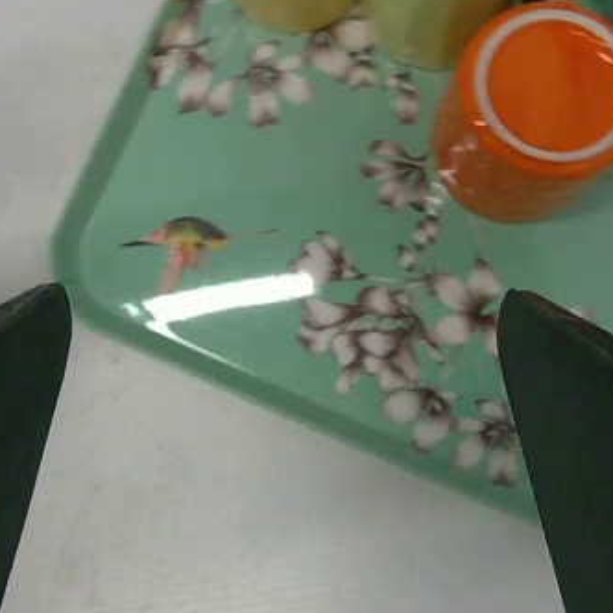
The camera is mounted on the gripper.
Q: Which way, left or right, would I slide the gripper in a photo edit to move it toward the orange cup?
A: right
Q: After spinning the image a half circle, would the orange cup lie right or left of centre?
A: left
